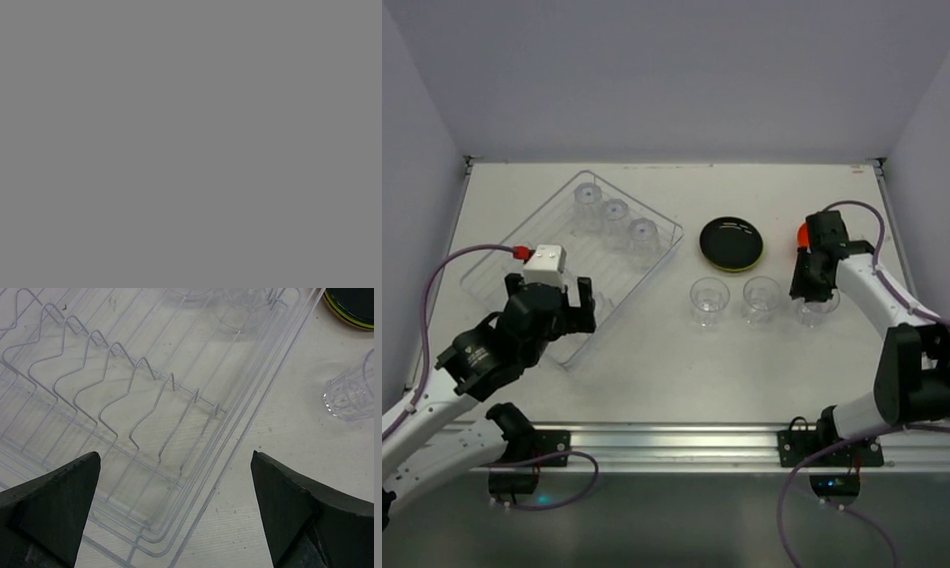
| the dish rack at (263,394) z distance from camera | 0.362 metres |
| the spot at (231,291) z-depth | 0.391 metres |
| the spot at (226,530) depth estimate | 0.327 metres |
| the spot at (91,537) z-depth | 0.312 metres |
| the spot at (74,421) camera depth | 0.337 metres |
